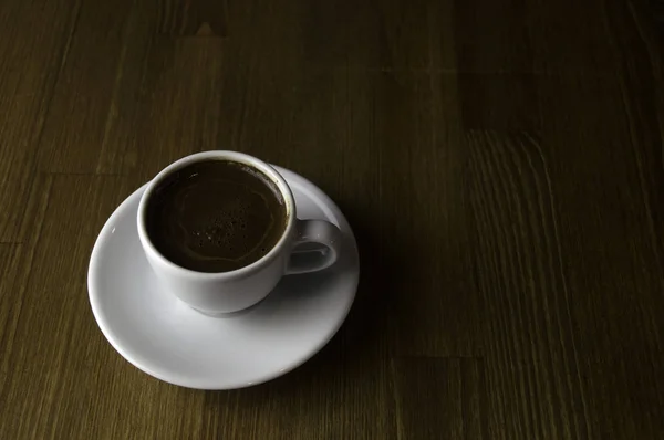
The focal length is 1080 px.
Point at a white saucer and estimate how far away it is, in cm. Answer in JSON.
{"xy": [225, 336], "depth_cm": 48.4}
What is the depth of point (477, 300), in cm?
52.8
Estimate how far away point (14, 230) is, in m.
0.539
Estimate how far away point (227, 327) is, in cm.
48.7
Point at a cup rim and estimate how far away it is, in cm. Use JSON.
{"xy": [227, 157], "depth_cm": 49.3}
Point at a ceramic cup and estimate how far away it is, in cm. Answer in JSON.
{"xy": [250, 274], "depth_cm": 45.9}
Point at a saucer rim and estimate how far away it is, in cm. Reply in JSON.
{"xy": [192, 379], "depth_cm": 46.4}
